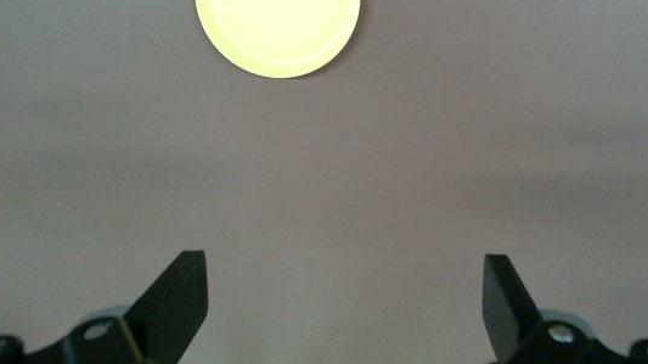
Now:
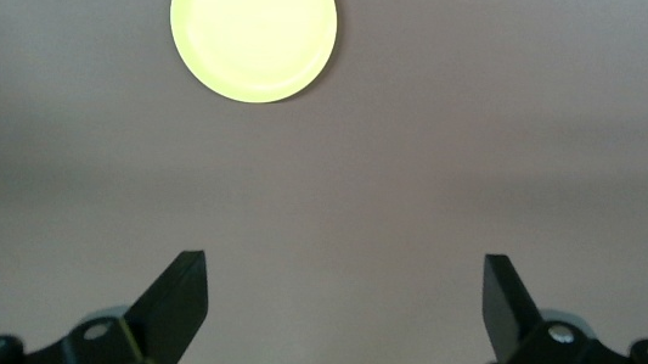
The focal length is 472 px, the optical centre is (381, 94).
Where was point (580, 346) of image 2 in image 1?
on the gripper
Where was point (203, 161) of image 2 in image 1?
[222, 134]
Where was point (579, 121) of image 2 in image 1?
[597, 106]
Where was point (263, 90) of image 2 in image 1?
[282, 66]
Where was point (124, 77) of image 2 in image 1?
[146, 48]
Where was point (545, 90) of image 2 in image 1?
[564, 75]
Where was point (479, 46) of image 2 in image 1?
[500, 29]
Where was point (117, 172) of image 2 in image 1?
[136, 142]
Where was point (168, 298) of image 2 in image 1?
on the gripper
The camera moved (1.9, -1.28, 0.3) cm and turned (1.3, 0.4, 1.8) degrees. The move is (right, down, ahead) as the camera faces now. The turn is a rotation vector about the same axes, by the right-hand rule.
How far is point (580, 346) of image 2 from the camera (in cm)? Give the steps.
Match in image 1: it moves with the camera, so can't triangulate
Estimated depth ≈ 10.1 cm
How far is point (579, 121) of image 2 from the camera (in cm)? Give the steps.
Match in image 1: (597, 106)
Lens distortion: small
Without the rotation = (597, 106) rotated by (-1.3, -0.4, -1.8) degrees = (594, 110)
Parallax in x = 594 − 579 = 15 px
Pixels from centre = 594 − 381 = 213 px
Depth = (focal length × move right − pixels from centre × move ahead) ÷ parallax = (472 × 1.9 − 213 × 0.3) ÷ 15 = (896.8 − 63.9) ÷ 15 = 832.9 ÷ 15 = 55.5 cm
